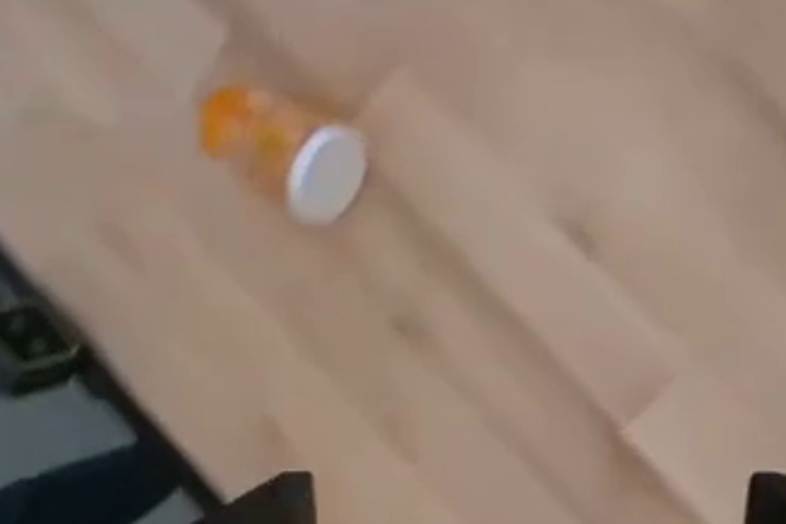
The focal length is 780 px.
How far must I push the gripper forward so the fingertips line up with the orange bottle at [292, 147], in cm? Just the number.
25.3
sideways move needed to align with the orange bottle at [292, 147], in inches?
left: 3.4
